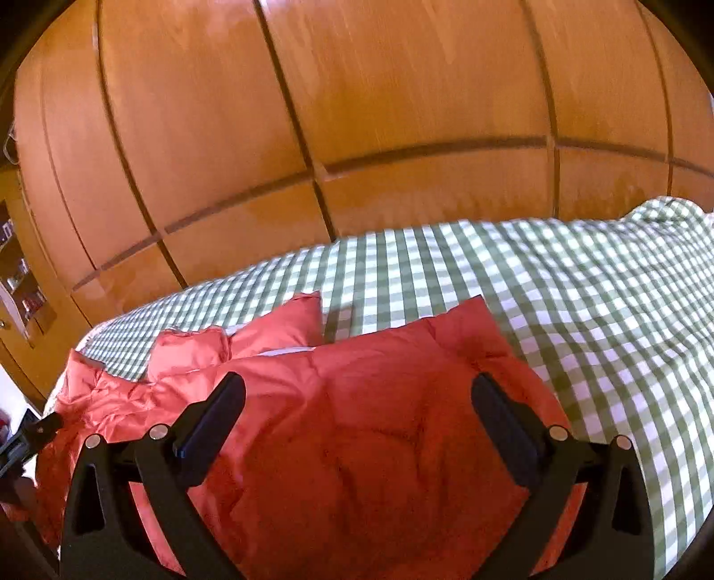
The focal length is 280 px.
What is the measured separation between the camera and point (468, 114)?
29.2 cm

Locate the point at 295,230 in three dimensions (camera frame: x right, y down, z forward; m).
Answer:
(-0.096, -0.114, 0.439)

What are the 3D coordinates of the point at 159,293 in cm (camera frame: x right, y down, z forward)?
(-47.7, -1.6, 55.4)

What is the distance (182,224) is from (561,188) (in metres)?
0.679

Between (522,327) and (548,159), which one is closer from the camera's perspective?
(522,327)

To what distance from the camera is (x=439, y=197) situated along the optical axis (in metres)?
0.379

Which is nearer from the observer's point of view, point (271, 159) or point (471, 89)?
point (471, 89)

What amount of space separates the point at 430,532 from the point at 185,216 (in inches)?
21.82

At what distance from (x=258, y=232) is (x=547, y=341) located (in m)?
0.444

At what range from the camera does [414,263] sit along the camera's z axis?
0.342 metres

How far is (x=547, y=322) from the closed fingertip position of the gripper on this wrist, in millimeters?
198

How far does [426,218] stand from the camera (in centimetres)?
40.3

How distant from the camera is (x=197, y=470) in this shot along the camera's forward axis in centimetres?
6.1

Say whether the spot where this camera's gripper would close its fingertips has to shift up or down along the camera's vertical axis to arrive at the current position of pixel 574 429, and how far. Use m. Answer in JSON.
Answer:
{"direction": "down", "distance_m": 0.057}

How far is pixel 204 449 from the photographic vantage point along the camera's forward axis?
2.69 inches

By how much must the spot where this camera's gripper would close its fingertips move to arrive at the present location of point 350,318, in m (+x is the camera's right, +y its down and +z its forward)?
(-0.005, -0.016, 0.171)

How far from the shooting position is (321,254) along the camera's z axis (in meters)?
0.418

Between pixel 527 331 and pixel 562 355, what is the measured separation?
0.139 feet

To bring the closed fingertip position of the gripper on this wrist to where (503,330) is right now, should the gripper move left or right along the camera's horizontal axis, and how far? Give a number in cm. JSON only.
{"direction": "right", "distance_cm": 13.5}

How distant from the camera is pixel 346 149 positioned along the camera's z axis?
0.349 metres

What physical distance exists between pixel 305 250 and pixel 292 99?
0.800 feet

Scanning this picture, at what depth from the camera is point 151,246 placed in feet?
1.541

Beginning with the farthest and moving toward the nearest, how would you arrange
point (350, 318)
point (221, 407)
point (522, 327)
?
1. point (350, 318)
2. point (522, 327)
3. point (221, 407)

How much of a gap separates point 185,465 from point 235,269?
1.598ft

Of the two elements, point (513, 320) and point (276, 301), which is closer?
point (513, 320)

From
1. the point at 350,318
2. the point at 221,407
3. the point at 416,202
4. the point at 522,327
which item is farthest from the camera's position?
the point at 416,202

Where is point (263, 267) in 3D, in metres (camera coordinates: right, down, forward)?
(-0.158, -0.056, 0.462)
